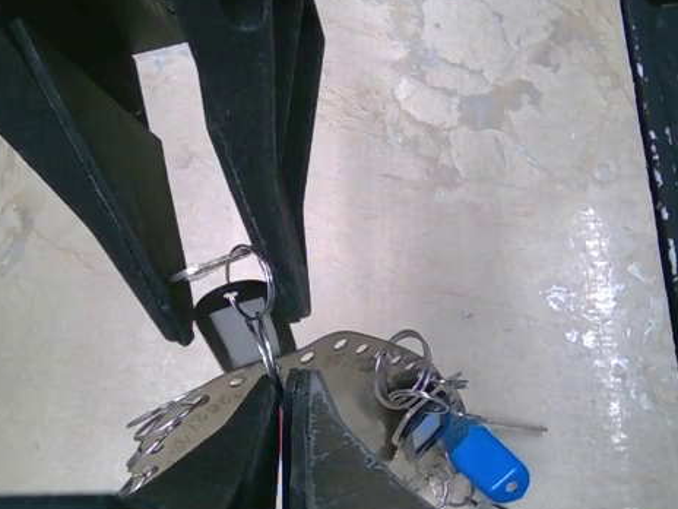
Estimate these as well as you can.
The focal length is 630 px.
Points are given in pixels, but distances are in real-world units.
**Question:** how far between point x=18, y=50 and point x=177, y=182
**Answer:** approx. 10.2 inches

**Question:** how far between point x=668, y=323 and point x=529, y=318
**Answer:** approx. 2.6 inches

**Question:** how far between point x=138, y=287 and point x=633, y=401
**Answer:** approx. 9.5 inches

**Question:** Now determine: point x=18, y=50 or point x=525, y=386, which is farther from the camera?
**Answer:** point x=525, y=386

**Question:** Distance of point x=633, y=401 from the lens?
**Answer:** approx. 11.4 inches

